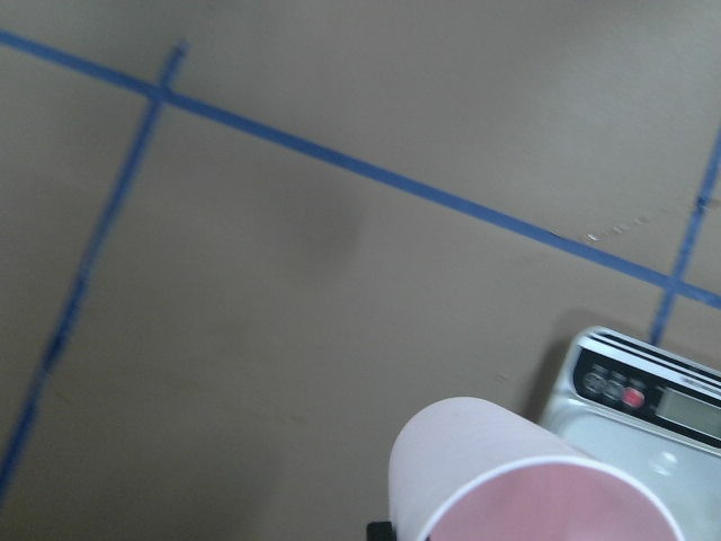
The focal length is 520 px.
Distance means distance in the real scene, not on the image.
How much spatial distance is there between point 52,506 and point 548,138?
0.436 m

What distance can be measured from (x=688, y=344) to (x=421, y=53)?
28.9cm

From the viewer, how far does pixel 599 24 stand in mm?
381

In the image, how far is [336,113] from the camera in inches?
14.60

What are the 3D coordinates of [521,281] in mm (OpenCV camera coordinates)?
(116, 5, 379)

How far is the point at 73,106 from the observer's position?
0.360 m

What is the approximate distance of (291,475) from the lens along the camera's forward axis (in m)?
0.371

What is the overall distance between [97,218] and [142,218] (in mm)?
30

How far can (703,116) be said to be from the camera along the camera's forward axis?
386 millimetres

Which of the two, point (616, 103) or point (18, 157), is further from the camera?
point (616, 103)

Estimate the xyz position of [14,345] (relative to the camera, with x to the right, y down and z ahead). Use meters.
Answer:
(-0.239, 0.049, 0.359)

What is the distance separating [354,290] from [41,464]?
0.248m

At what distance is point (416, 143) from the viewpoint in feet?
1.227

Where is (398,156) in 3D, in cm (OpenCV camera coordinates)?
(2.7, -8.4, 37.4)

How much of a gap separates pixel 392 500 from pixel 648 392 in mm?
265

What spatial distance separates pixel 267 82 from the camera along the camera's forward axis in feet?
1.207

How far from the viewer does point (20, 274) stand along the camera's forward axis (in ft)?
1.177

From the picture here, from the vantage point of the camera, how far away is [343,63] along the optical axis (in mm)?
371

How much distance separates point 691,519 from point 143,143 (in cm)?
45.7
